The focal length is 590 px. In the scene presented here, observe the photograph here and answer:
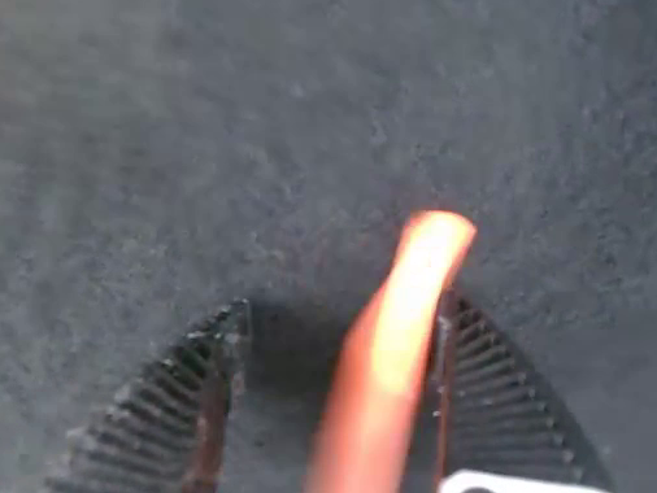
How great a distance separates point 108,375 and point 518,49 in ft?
0.335

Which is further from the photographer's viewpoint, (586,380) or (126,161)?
(586,380)

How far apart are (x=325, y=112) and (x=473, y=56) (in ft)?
0.089

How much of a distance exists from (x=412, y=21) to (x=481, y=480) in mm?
72

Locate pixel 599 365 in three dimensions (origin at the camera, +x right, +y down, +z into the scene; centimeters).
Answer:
(6.0, 2.6, 13.5)

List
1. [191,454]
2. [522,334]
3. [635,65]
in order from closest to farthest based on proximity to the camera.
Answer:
1. [191,454]
2. [635,65]
3. [522,334]

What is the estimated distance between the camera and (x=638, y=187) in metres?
0.118

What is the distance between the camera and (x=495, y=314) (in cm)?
12.7

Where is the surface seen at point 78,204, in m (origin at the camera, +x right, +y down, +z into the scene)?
(-0.046, -0.008, 0.106)

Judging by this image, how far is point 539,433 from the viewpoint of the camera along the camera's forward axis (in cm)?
9.1

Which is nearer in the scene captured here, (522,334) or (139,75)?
(139,75)

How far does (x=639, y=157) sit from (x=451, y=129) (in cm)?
3.8

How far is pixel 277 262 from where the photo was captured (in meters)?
0.116

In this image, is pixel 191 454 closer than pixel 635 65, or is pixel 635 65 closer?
pixel 191 454

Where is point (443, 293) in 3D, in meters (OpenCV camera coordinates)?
(0.023, 0.009, 0.118)

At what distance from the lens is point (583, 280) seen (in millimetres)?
126

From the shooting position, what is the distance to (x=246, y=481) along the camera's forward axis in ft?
0.457

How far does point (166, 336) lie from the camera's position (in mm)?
120

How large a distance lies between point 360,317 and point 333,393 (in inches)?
0.76

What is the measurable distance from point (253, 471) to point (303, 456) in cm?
1.2

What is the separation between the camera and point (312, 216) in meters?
0.112

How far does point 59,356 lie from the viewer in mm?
120

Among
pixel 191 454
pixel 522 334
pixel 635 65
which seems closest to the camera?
pixel 191 454
